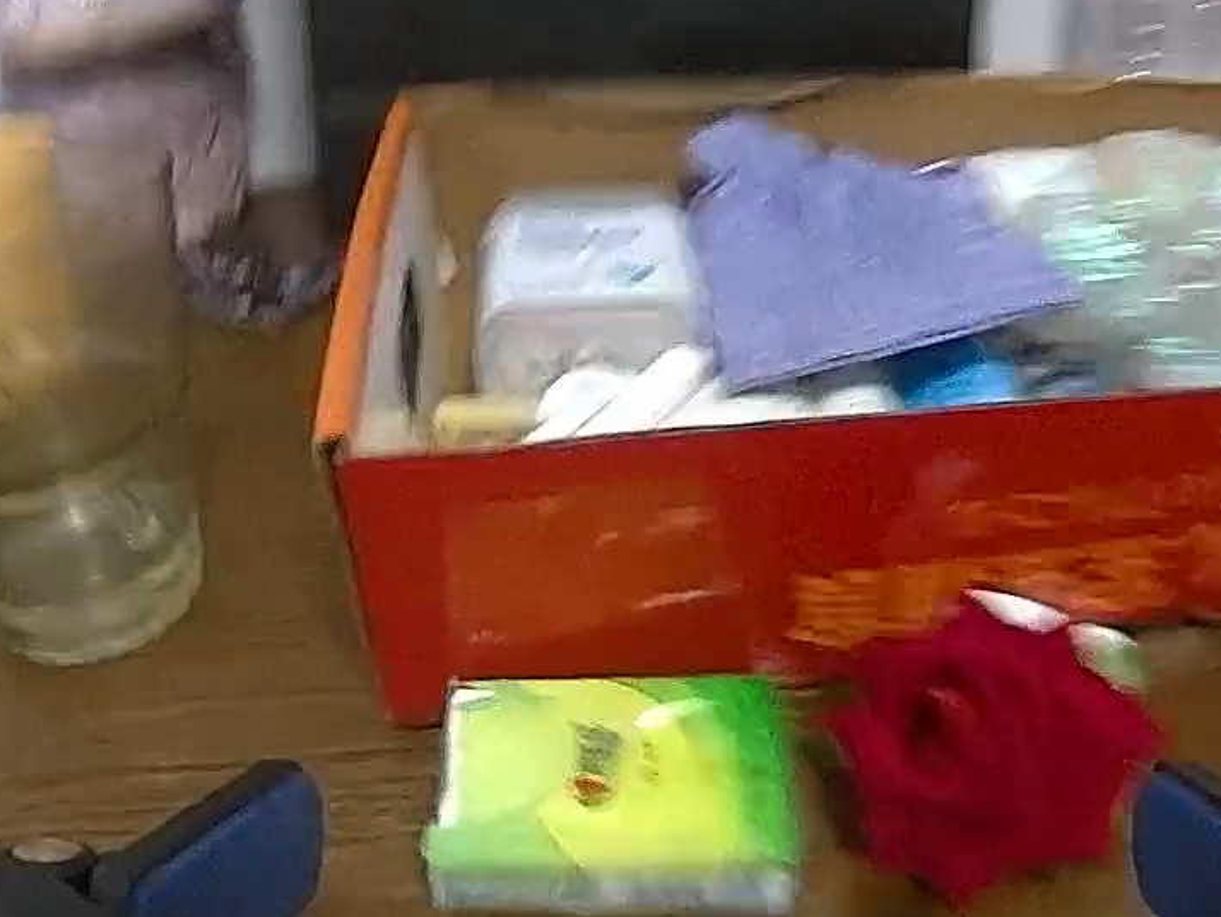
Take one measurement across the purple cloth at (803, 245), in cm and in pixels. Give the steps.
Real size ≈ 9.8 cm
Opposite edges: (685, 260), (1015, 220)
Size in pixels = √((1015 - 685)² + (260 - 220)²) = 332 px
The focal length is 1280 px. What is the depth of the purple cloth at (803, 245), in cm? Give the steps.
Distance from the camera = focal length × real size / size in pixels = 1280 × 9.8 / 332 = 37.8 cm
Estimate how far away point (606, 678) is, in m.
0.250
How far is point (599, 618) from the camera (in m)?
0.248
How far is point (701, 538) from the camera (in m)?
0.243
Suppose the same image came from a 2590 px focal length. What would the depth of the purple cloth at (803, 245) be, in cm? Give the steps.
Distance from the camera = focal length × real size / size in pixels = 2590 × 9.8 / 332 = 76.5 cm
